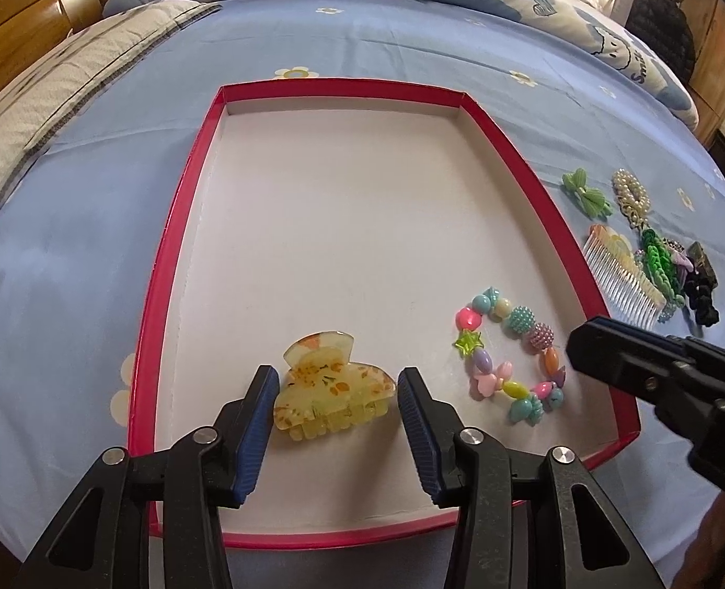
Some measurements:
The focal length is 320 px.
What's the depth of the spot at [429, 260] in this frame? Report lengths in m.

approximately 0.166 meters

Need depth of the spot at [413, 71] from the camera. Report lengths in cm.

approximately 29.2 centimeters

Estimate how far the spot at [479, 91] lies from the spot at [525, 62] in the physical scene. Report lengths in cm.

approximately 23.9 centimeters

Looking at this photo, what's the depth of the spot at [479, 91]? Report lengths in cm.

approximately 29.0 centimeters

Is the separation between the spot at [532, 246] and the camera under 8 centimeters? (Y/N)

N

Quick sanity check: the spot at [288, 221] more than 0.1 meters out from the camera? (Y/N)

Y

